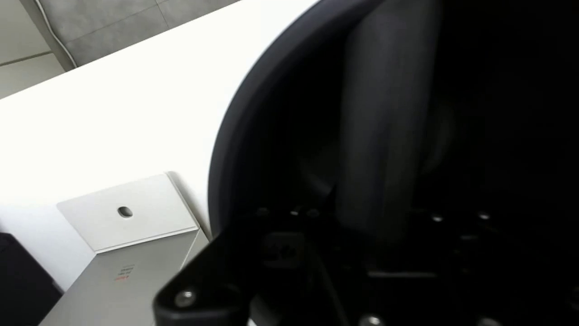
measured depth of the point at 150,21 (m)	1.178
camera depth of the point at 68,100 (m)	0.408
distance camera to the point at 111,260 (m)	0.484
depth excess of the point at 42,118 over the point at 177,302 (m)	0.341
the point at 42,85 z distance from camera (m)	0.401
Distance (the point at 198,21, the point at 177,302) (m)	0.335
